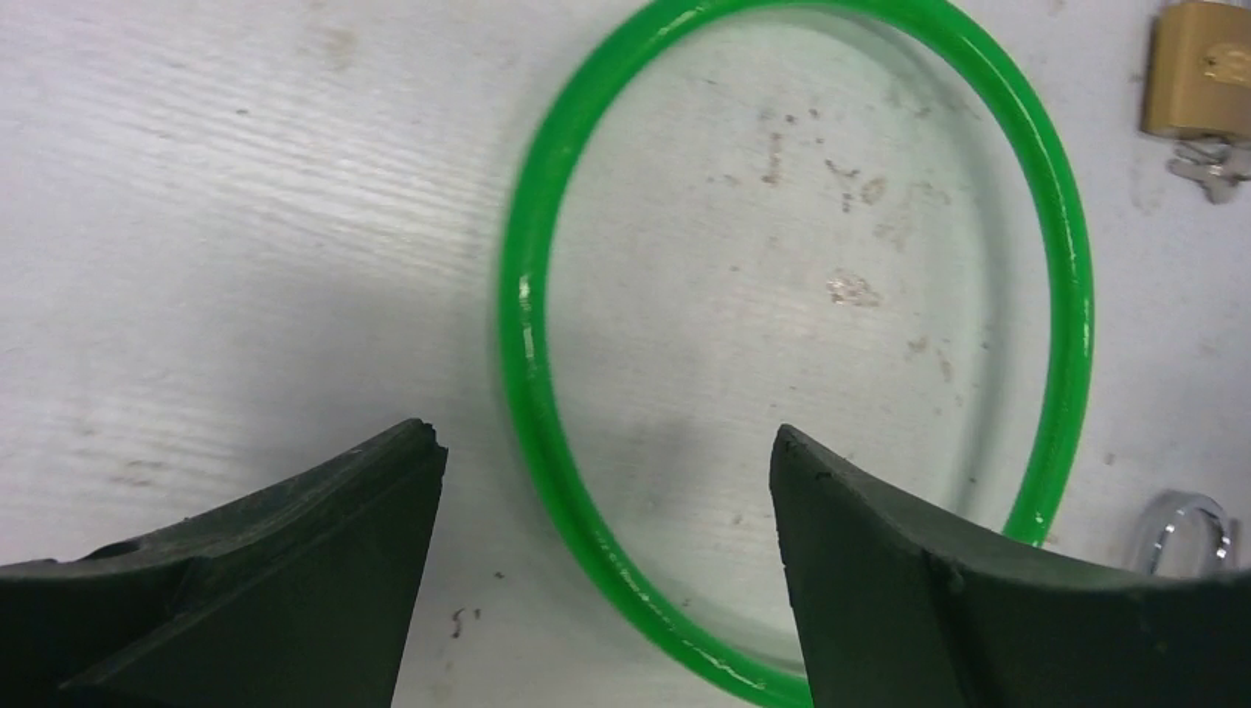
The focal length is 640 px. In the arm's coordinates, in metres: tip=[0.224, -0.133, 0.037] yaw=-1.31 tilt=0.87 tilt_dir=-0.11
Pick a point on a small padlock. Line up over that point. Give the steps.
Small padlock: at (1197, 106)
Where the gripper would land: (566, 415)
Error right in the picture ≈ 0.245 m
Error up in the picture ≈ 0.105 m
Picture right, in the arm's axes = (cos(yaw), sin(yaw)) = (cos(-1.31), sin(-1.31)) = (0.258, -0.966)
Picture up, in the arm's axes = (-sin(yaw), cos(yaw)) = (0.966, 0.258)
Move = error right · picture right + error up · picture up = 0.245 · (0.258, -0.966) + 0.105 · (0.966, 0.258) = (0.165, -0.210) m
Goal = tip + move = (0.224, -0.133) + (0.165, -0.210) = (0.389, -0.343) m
Distance to move = √(0.165² + (-0.210)²) = 0.267 m
Already lined up (within 0.02 m)? 0.267 ≥ 0.02, so no
